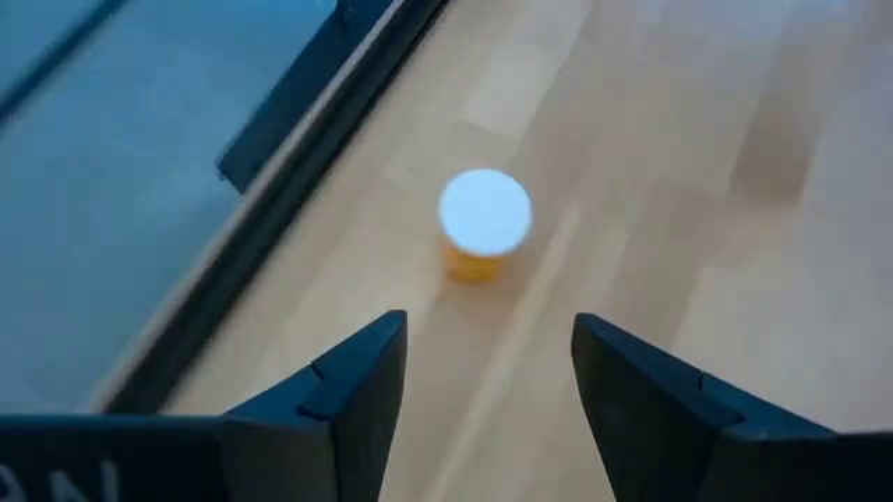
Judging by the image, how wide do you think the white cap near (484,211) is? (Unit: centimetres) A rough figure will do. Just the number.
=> 4
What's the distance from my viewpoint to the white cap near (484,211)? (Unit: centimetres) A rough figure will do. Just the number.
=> 22
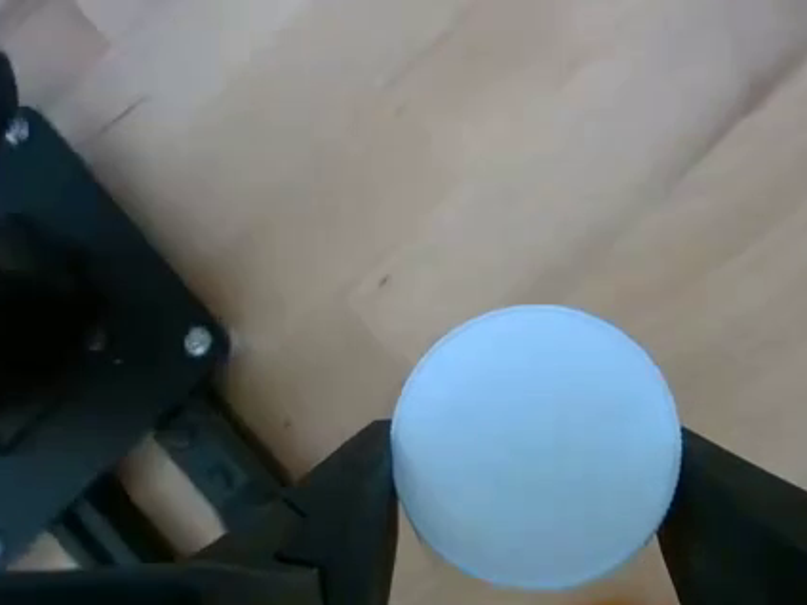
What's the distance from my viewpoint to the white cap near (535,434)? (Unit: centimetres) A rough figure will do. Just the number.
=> 9
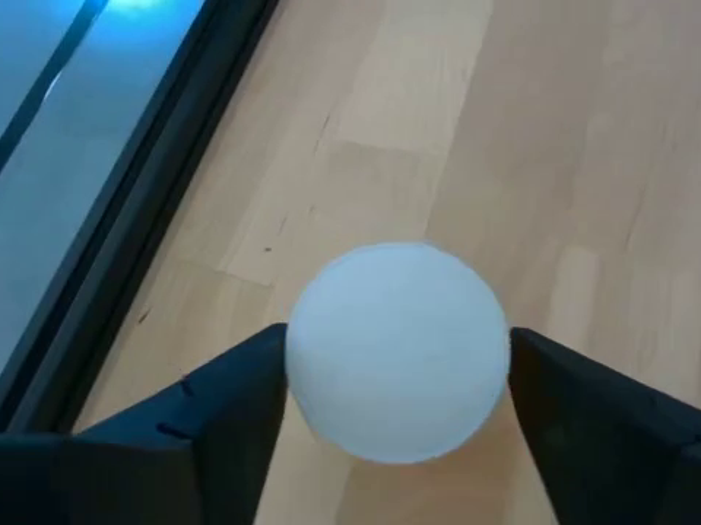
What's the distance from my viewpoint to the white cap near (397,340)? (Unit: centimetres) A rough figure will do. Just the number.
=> 9
